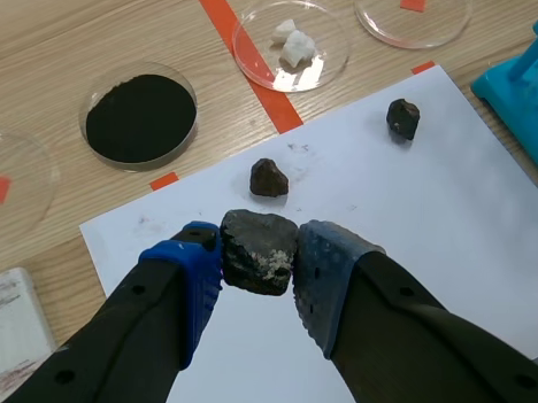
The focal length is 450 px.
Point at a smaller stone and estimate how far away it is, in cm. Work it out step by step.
Position in the image: (268, 181)
Opposite edges: (269, 159), (269, 196)
Span in the image = 196 - 159 = 37 px
Real span ≈ 2.6 cm
Distance = focal length * real span / span in the image = 450 * 2.6 / 37 = 31.6 cm
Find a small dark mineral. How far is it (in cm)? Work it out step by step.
Position in the image: (258, 242)
Opposite edges: (250, 291), (262, 215)
Span in the image = sqrt((262 - 250)^2 + (291 - 215)^2) = 77 px
Real span ≈ 2.5 cm
Distance = focal length * real span / span in the image = 450 * 2.5 / 77 = 14.6 cm
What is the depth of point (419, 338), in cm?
8.9
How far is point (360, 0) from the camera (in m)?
0.371
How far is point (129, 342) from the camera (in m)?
0.087
